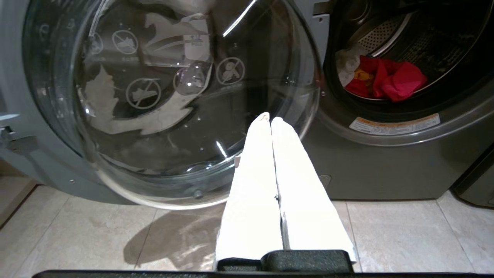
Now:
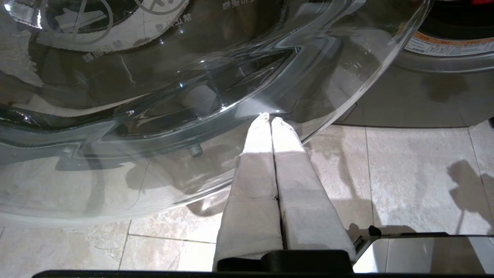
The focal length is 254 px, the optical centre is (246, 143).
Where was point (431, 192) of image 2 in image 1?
[417, 260]
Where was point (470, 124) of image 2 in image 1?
[436, 196]
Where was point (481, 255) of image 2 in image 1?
out of view
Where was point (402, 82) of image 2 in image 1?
[361, 155]
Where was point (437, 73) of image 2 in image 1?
[384, 147]
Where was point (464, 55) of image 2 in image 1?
[400, 134]
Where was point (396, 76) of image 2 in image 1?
[355, 150]
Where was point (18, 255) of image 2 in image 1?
out of view
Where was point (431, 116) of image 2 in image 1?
[398, 188]
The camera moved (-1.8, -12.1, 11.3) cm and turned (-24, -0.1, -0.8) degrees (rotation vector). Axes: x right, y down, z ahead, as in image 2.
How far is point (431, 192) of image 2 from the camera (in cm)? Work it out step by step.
Match in image 1: (417, 260)
Lens distortion: small
Corrected for the turn = (417, 260) rotated by (24, 0.1, 0.8) degrees = (401, 148)
Shift in y = 148 - 192 = -44 px
Pixels from centre = 148 - 143 = 5 px
Depth = (focal length · move down - pixels from centre · move ahead) / shift = (254 · (-12.1) - 5 · 11.3) / (-44) = (-3073.4 - 56.5) / (-44) = -3129.9 / (-44) = 71.1 cm
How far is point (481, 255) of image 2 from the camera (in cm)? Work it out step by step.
Match in image 1: out of view, so can't triangulate
Depth ≈ 43.0 cm
